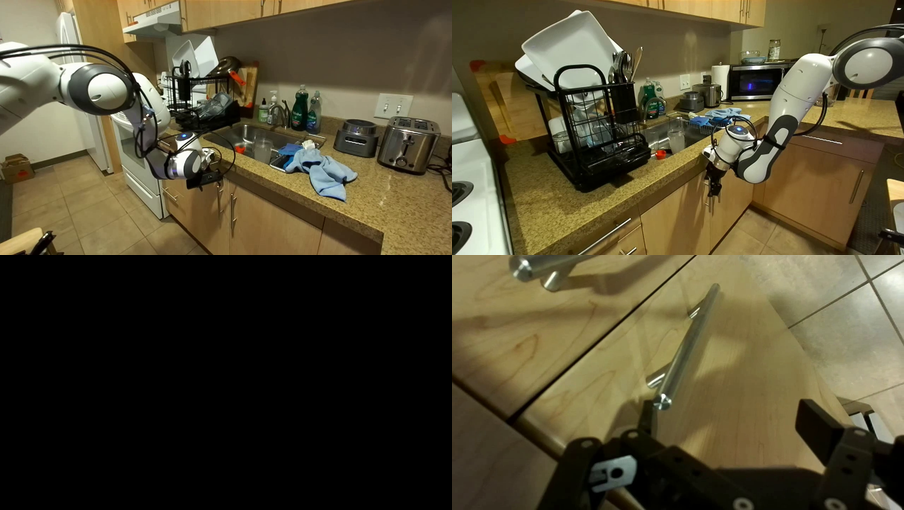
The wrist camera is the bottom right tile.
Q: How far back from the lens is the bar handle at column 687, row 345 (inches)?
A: 7.2
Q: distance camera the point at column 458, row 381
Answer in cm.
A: 10.4
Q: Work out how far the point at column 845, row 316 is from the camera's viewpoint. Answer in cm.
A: 72.5
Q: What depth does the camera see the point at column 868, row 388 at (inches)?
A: 32.5
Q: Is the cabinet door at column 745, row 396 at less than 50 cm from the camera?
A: Yes.
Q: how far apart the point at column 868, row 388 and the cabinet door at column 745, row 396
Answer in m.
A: 0.746
